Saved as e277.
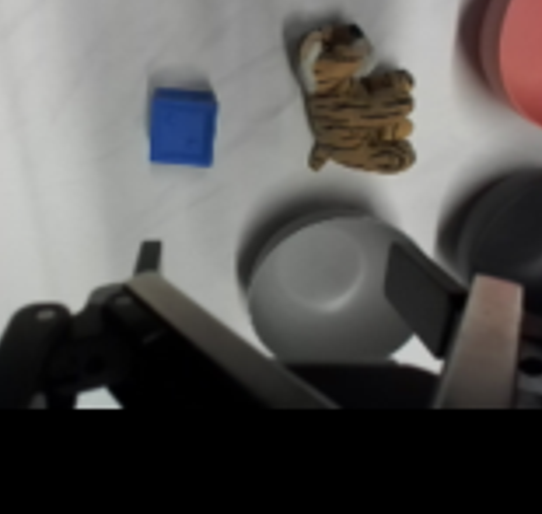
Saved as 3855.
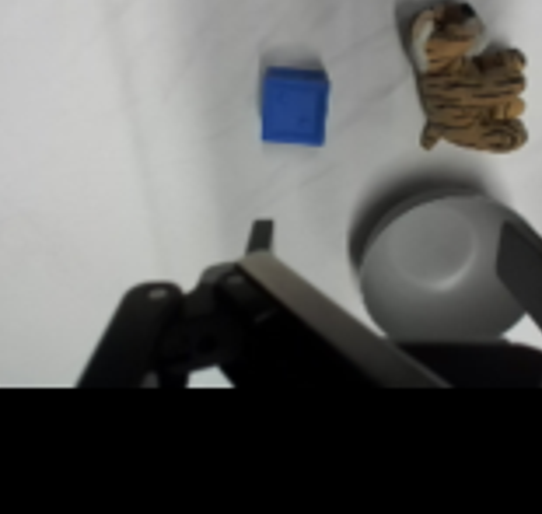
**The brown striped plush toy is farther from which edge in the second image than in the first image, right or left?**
left

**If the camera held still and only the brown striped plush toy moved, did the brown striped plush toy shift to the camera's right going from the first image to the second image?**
yes

